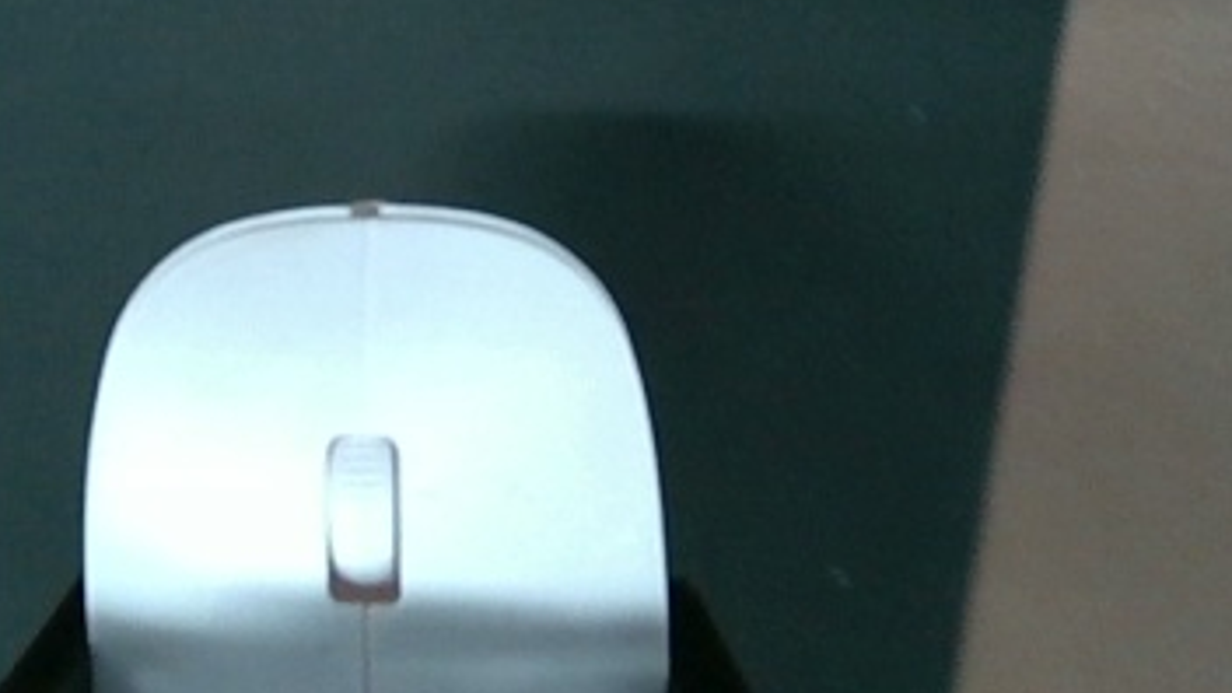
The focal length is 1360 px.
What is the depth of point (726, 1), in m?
0.195
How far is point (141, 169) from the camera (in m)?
0.213
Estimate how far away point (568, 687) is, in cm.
13.5
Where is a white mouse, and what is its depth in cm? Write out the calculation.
Pixel: (372, 530)
Edge pixels: (89, 598), (663, 598)
Size in pixels = 663 - 89 = 574 px
Real size: about 5.8 cm
Depth = focal length * real size / size in pixels = 1360 * 5.8 / 574 = 13.7 cm
